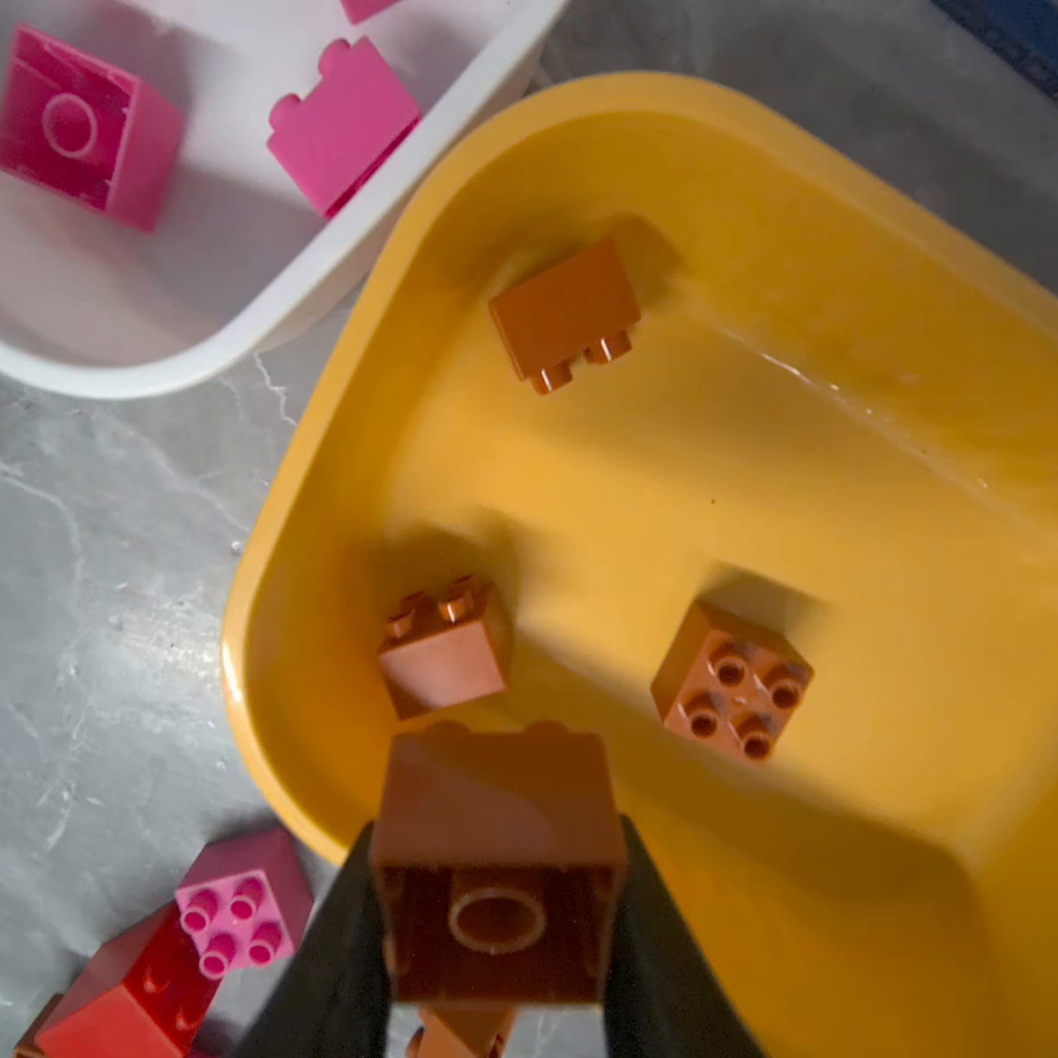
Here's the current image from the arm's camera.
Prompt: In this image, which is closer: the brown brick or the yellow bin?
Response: The brown brick is the nearer one.

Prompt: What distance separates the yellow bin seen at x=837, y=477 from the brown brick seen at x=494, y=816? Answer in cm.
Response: Approximately 15.0 cm.

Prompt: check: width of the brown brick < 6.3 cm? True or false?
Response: True.

